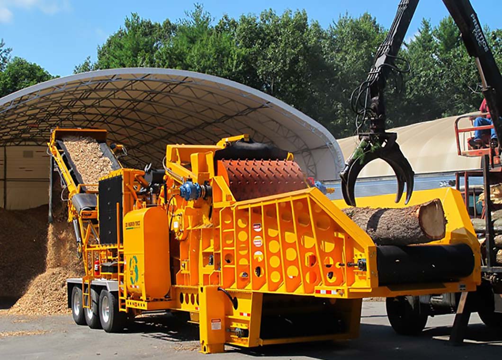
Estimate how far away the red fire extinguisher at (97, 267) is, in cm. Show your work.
Edges: (97, 259), (97, 278)
True size ~ 37.3 cm
Apparent size = 278 - 259 = 19 px
Focal length ~ 670 px
Depth = focal length * true size / apparent size = 670 * 37.3 / 19 = 1315.3 cm
